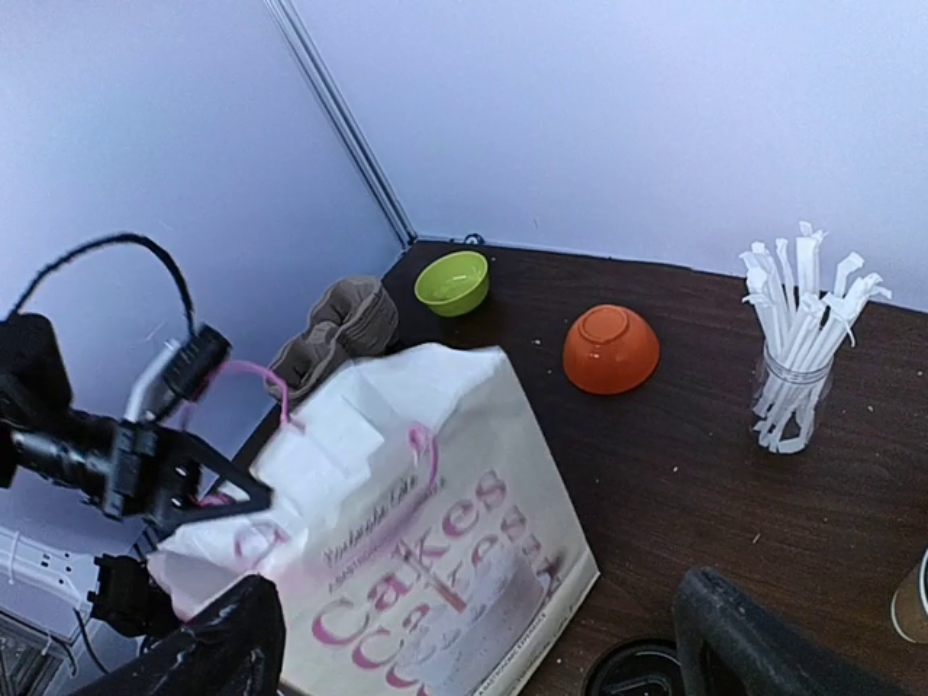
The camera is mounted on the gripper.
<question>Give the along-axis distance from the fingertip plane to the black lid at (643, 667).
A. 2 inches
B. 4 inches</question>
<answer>B. 4 inches</answer>
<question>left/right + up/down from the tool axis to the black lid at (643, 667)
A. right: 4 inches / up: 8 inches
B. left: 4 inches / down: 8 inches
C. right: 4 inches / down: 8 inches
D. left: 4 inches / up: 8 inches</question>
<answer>C. right: 4 inches / down: 8 inches</answer>
